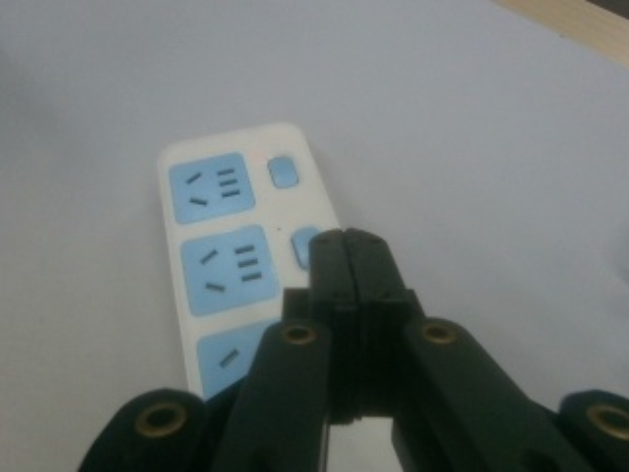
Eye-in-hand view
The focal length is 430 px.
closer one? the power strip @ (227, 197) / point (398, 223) power strip @ (227, 197)
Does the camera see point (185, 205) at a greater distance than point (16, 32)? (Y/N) N
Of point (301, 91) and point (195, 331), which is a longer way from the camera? point (301, 91)
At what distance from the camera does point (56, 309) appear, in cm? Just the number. 18.7
